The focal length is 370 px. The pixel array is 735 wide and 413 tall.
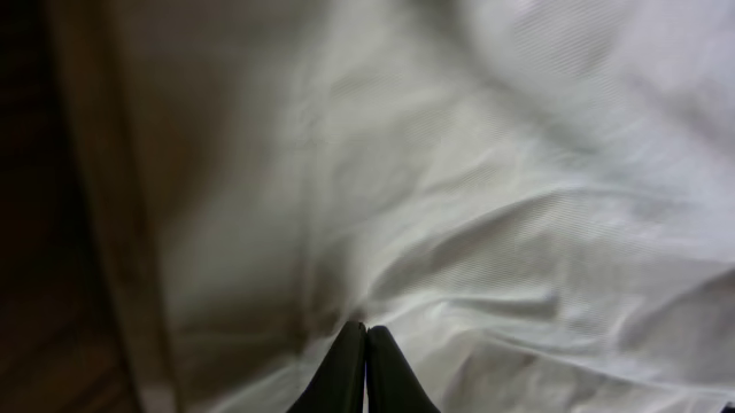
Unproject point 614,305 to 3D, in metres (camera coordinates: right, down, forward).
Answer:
(0.088, 0.035, 0.132)

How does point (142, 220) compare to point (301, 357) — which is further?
point (301, 357)

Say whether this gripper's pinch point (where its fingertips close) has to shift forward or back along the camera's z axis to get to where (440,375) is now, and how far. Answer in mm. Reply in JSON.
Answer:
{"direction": "forward", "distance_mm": 20}

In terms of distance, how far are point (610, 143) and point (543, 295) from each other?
0.051m

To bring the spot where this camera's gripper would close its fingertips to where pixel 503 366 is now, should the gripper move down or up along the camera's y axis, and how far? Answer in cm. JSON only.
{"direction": "down", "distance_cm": 1.9}

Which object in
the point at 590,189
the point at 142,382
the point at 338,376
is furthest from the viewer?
the point at 590,189

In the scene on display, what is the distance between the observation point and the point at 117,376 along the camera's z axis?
85 millimetres

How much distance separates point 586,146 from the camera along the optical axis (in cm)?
10.8

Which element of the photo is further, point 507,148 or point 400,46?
point 507,148

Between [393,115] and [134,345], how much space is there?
7.9 cm

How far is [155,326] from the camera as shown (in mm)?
84

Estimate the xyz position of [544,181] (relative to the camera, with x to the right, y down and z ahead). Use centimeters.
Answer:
(5.1, -0.7, 10.8)

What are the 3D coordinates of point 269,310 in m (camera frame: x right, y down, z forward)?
(-0.025, 0.026, 0.093)

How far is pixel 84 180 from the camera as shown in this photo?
0.215 feet

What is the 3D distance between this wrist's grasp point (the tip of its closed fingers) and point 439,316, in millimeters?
26

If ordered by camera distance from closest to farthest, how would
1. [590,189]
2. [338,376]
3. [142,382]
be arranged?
1. [338,376]
2. [142,382]
3. [590,189]

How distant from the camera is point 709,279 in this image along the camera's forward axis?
5.48 inches

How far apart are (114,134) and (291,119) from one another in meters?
0.031

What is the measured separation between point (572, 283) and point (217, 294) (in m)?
0.108

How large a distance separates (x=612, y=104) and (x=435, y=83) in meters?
0.057

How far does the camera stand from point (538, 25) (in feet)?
0.289

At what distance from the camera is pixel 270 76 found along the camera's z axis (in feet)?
0.233

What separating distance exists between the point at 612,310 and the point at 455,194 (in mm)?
83

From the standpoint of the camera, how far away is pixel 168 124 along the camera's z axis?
6.7 centimetres

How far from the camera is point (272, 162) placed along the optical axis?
79 millimetres

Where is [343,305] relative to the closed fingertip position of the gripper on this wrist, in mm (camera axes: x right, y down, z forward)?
(-6, -8, 3)
